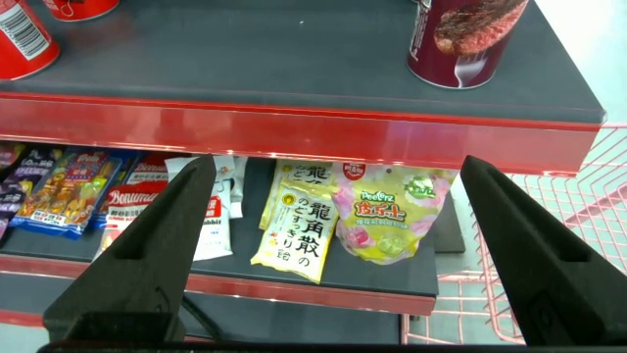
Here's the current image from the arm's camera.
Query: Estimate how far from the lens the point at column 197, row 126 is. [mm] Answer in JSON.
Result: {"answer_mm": 251}
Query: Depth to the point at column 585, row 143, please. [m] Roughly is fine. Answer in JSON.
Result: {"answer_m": 0.23}
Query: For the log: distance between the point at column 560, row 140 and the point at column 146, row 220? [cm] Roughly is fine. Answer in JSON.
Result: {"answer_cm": 26}
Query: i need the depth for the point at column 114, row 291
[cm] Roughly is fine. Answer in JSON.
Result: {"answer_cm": 7}
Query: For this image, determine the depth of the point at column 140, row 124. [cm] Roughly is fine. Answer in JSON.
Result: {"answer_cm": 25}
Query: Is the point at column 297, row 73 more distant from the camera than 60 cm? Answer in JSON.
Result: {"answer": false}
